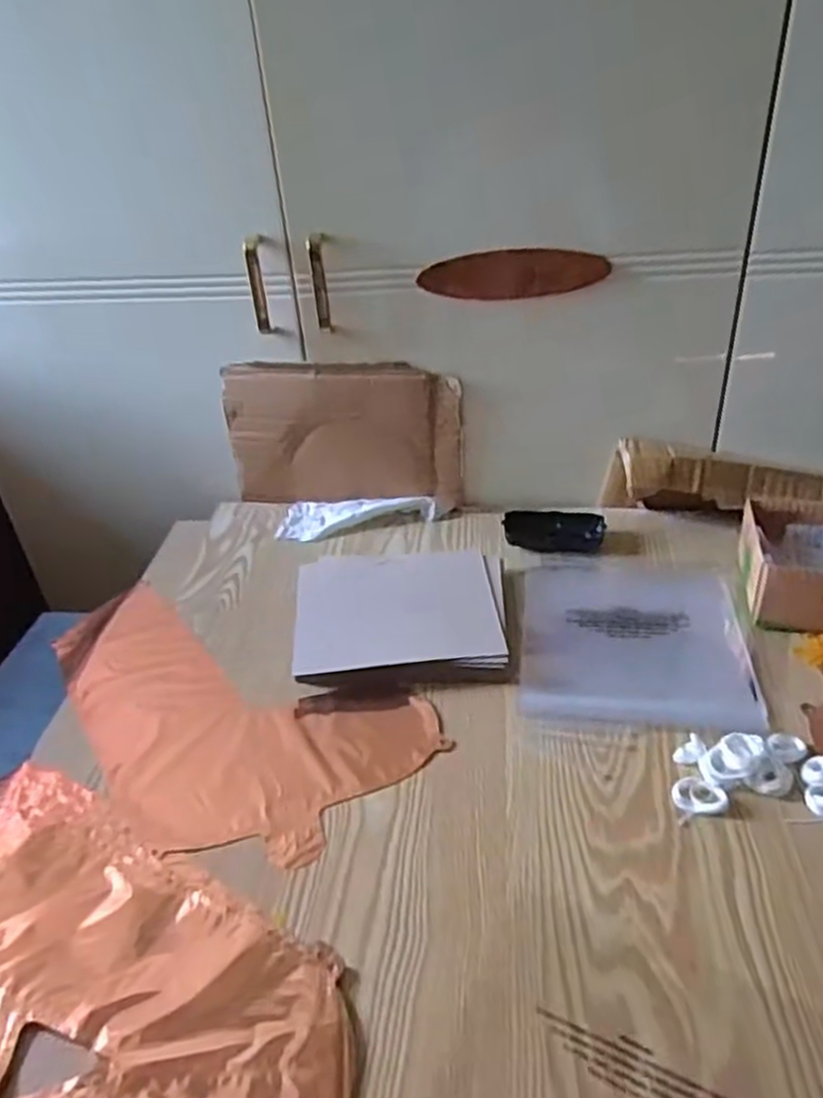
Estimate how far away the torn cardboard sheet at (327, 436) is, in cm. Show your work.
Opposite edges: (229, 436), (463, 436)
Actual size ≈ 27.0 cm
Size in pixels = 463 − 229 = 234 px
Focal length ≈ 760 px
Depth = focal length × actual size / size in pixels = 760 × 27.0 / 234 = 87.7 cm
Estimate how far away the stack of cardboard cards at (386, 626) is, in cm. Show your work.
Opposite edges: (294, 625), (505, 614)
Actual size ≈ 20.3 cm
Size in pixels = √((505 − 294)² + (625 − 614)²) = 211 px
Depth = focal length × actual size / size in pixels = 760 × 20.3 / 211 = 73.1 cm
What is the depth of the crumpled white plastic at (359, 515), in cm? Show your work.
Opposite edges: (280, 524), (445, 514)
Actual size ≈ 19.4 cm
Size in pixels = √((445 − 280)² + (524 − 514)²) = 165 px
Depth = focal length × actual size / size in pixels = 760 × 19.4 / 165 = 89.4 cm
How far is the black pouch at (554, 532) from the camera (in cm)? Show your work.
Opposite edges: (503, 531), (605, 534)
Actual size ≈ 11.2 cm
Size in pixels = √((605 − 503)² + (534 − 531)²) = 102 px
Depth = focal length × actual size / size in pixels = 760 × 11.2 / 102 = 83.5 cm
